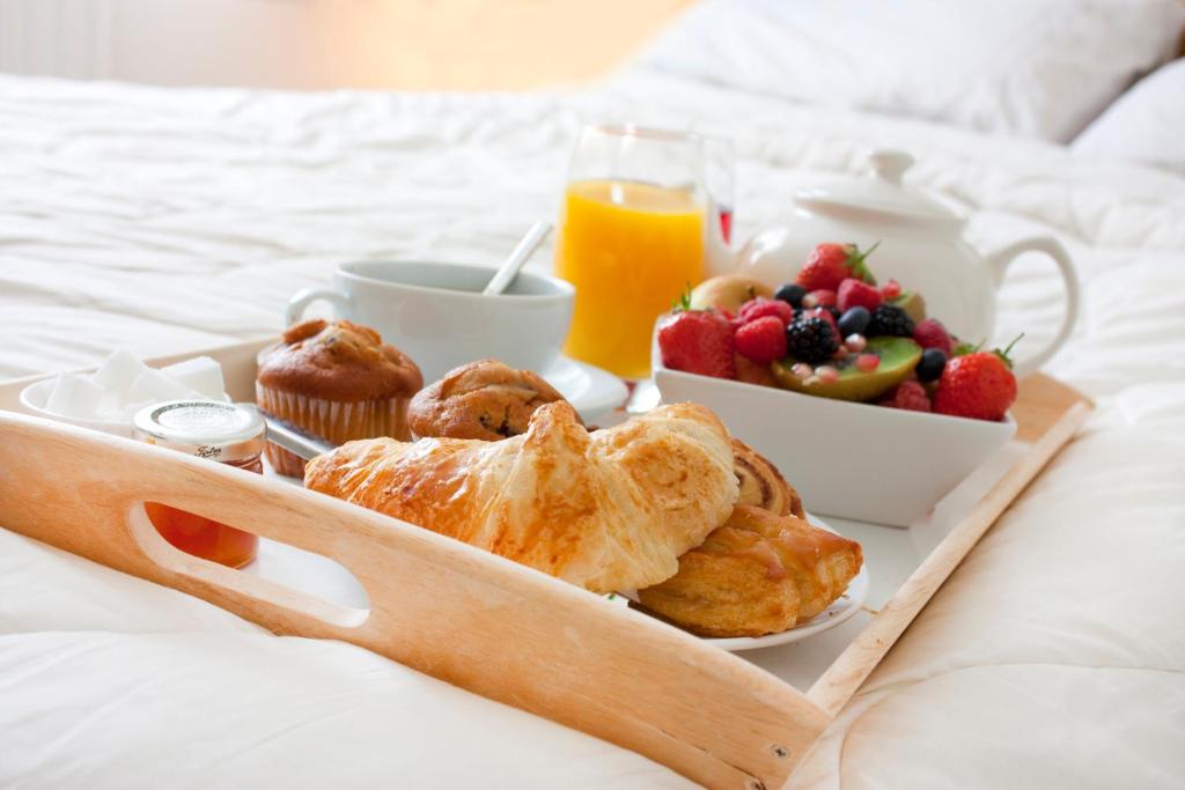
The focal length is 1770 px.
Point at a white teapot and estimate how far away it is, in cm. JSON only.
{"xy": [906, 249], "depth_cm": 81.0}
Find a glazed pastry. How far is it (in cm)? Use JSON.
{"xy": [557, 492], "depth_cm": 53.8}
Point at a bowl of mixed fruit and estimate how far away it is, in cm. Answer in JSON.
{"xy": [839, 383], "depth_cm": 67.8}
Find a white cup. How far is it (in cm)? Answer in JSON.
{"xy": [448, 312], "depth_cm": 70.6}
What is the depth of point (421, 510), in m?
0.545
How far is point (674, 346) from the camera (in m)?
0.697
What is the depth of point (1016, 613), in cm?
57.4
